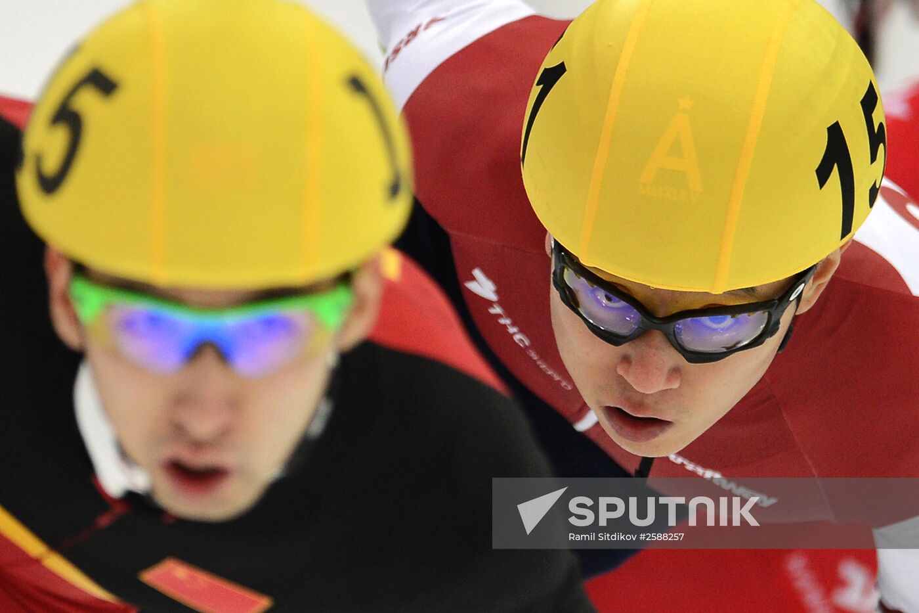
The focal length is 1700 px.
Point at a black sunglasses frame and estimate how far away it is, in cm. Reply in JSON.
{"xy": [672, 318], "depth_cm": 104.7}
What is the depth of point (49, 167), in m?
0.768
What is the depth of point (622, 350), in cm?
109.4
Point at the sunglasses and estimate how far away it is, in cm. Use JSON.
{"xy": [199, 327], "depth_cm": 77.5}
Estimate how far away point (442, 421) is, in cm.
91.8
